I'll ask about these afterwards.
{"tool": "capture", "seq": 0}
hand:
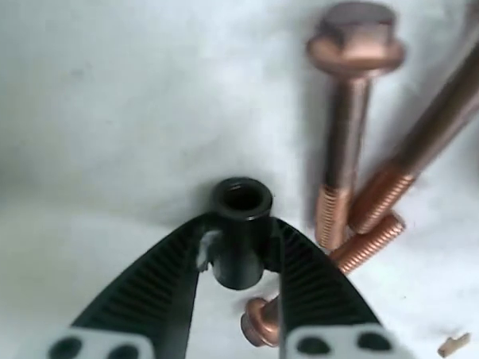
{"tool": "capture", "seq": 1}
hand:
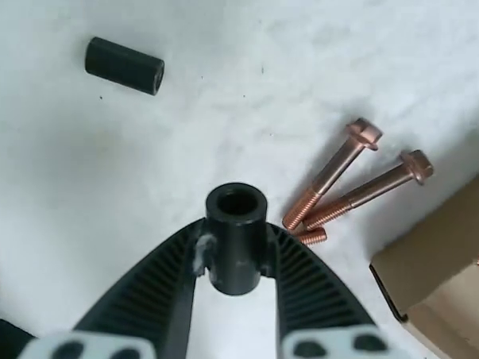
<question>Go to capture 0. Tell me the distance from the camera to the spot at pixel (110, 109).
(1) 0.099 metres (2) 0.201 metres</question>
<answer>1</answer>
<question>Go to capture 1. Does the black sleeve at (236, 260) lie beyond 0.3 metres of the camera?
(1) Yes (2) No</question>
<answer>2</answer>
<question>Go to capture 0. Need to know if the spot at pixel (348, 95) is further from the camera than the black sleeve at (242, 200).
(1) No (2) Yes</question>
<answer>1</answer>
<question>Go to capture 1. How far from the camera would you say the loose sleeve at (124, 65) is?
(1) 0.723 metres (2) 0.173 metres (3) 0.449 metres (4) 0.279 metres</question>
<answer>2</answer>
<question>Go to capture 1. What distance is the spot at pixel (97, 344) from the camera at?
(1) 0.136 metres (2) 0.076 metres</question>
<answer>2</answer>
